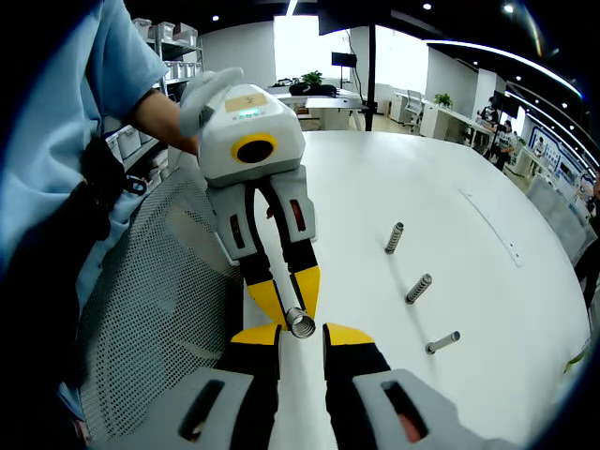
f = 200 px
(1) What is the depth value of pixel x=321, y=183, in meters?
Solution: Roughly 0.437 meters.
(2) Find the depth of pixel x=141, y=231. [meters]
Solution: Roughly 0.171 meters.
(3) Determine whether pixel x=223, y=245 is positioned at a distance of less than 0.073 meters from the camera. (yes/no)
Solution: No.
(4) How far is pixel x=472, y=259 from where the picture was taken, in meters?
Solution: Roughly 0.272 meters.
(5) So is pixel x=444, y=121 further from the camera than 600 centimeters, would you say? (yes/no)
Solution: No.
